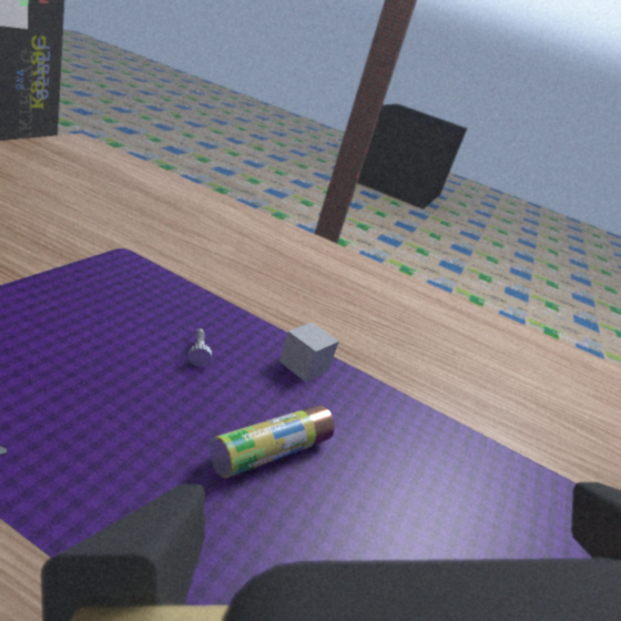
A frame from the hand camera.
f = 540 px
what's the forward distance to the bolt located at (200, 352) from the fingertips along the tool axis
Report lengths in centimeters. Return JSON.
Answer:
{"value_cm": 20.9}
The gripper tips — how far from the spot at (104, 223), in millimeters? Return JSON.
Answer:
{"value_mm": 428}
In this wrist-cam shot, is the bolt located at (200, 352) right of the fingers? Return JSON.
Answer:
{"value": false}
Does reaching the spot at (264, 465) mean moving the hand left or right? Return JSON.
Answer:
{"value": "left"}
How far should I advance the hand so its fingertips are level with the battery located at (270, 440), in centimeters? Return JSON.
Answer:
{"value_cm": 14.3}
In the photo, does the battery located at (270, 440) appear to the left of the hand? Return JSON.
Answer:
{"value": true}
